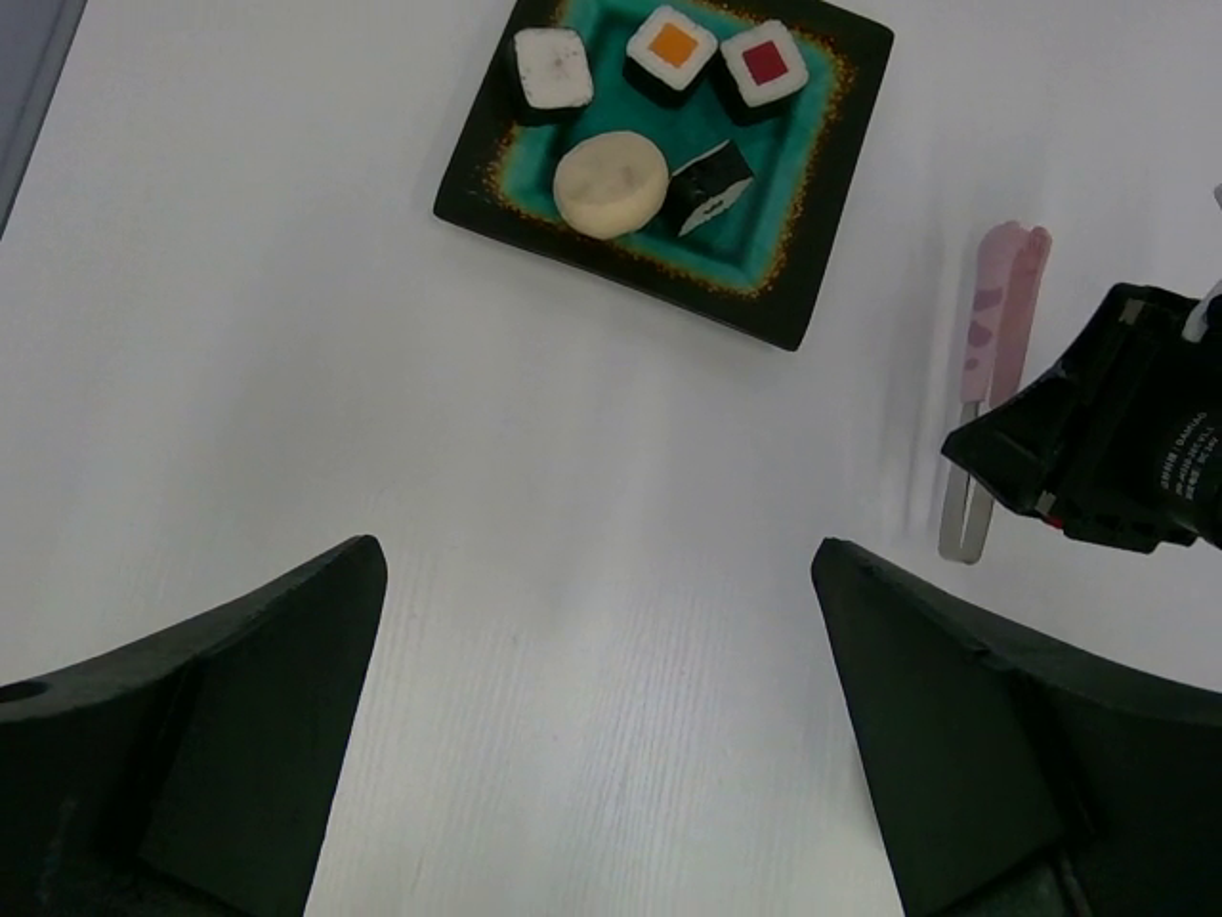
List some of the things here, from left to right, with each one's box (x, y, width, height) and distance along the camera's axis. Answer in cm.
black square plate: [435, 0, 459, 350], 41.0 cm
sushi roll: [508, 29, 86, 95], 38.6 cm
round beige food: [554, 132, 116, 107], 36.9 cm
sushi roll: [624, 6, 94, 101], 40.2 cm
sushi roll: [663, 141, 91, 96], 37.3 cm
sushi roll: [718, 19, 92, 105], 40.4 cm
pink tongs: [939, 222, 113, 342], 41.3 cm

